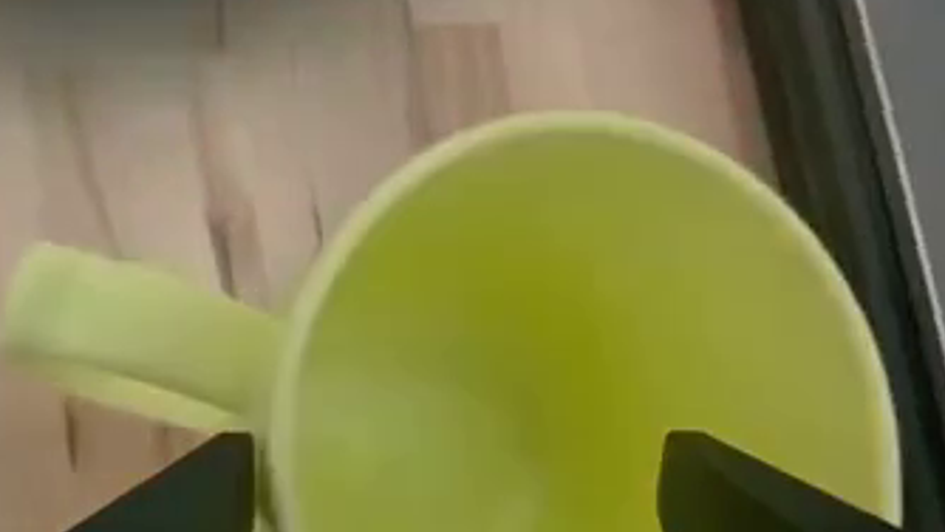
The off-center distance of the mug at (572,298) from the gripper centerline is 2.3 centimetres to the right.
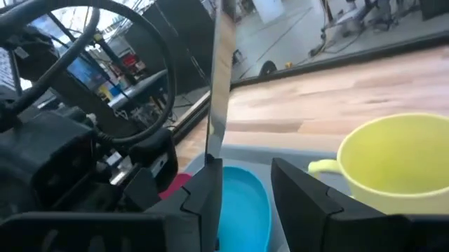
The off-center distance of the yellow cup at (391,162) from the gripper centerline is 13.5 centimetres to the right.
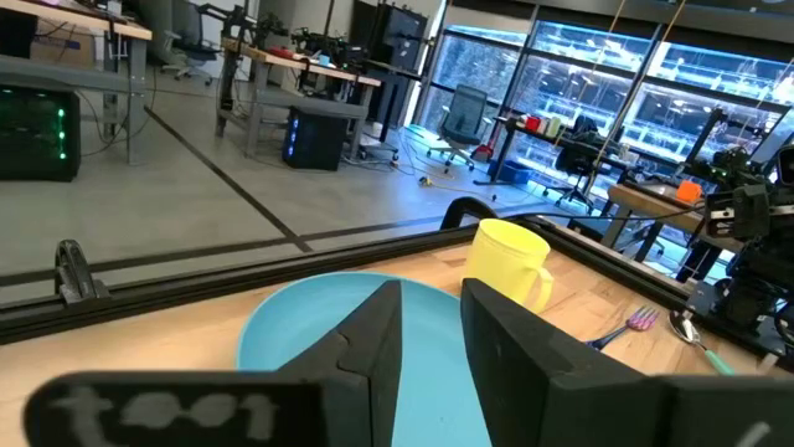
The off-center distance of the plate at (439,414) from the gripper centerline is 2.1 centimetres to the right.
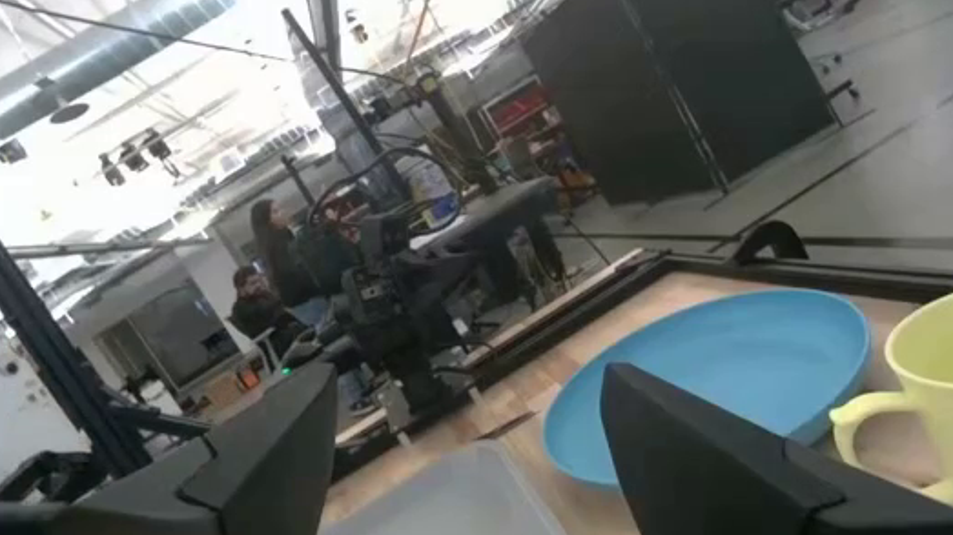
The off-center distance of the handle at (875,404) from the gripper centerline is 19.8 centimetres to the right.
